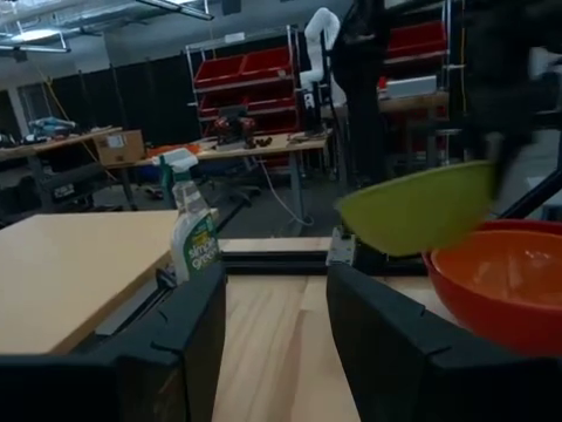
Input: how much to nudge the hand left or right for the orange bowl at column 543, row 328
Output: 29.3 cm to the right, approximately.
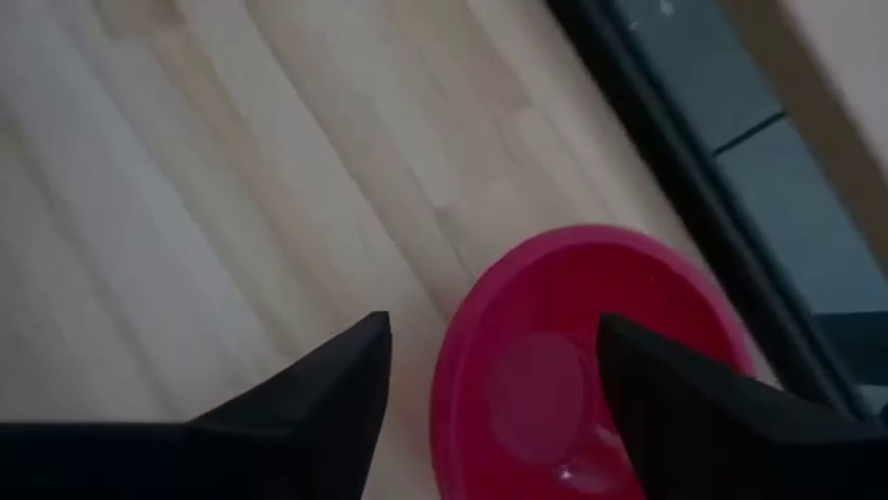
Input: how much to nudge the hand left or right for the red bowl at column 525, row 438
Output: 2.0 cm to the right, approximately.
